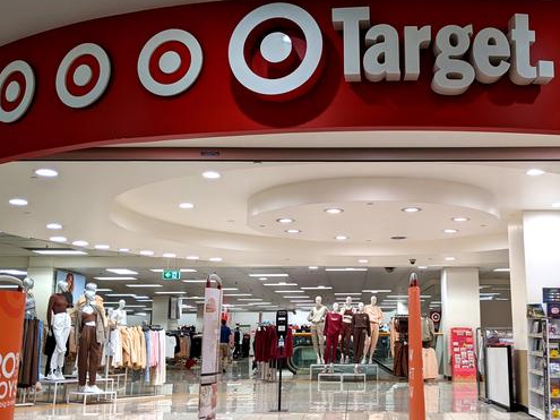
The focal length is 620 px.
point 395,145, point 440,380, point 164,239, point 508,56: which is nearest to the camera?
point 508,56

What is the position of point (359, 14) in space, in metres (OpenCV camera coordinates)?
(0.50, -1.24, 3.93)

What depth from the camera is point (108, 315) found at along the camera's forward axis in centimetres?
1444

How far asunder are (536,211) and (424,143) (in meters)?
4.69

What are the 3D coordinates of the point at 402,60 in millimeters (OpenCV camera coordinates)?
(791, -964, 3999)

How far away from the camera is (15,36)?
4.78 m

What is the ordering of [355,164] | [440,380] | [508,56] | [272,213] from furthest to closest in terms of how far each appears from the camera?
[440,380]
[272,213]
[355,164]
[508,56]

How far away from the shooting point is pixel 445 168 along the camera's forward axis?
832cm

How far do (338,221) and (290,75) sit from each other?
6666 millimetres

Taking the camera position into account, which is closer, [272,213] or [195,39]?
[195,39]

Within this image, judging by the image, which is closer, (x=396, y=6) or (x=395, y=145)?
(x=396, y=6)

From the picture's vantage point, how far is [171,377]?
64.2 feet

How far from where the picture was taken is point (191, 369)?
23.7m

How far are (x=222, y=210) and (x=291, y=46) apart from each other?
755 cm

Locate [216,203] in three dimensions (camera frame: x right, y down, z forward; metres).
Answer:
(-1.09, -0.11, 10.76)

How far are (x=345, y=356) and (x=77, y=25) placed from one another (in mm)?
13420

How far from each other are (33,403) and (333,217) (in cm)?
694

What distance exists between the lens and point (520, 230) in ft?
33.9

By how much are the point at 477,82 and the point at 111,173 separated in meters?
5.05

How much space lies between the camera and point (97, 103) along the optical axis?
14.4ft

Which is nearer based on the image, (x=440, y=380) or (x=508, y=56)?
(x=508, y=56)

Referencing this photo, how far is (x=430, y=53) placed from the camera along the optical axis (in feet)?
13.2

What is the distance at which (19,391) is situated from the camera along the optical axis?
42.8 feet
